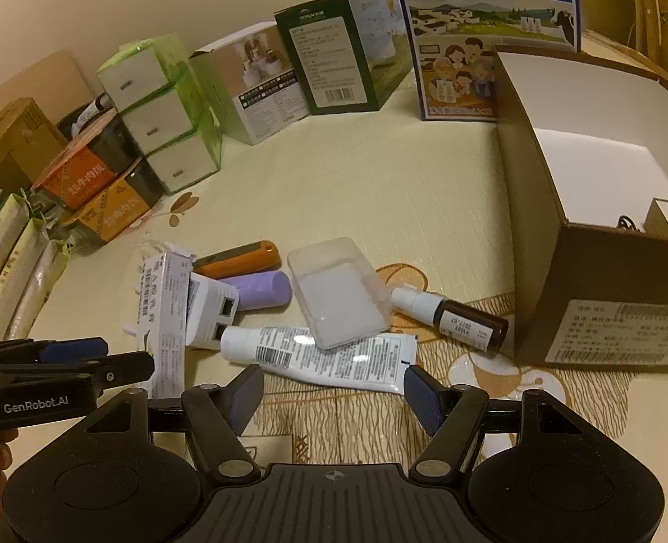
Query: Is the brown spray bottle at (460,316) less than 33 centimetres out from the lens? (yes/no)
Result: Yes.
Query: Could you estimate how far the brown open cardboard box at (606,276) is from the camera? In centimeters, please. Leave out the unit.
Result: 11.2
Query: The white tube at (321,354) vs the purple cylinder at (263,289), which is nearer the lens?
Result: white tube
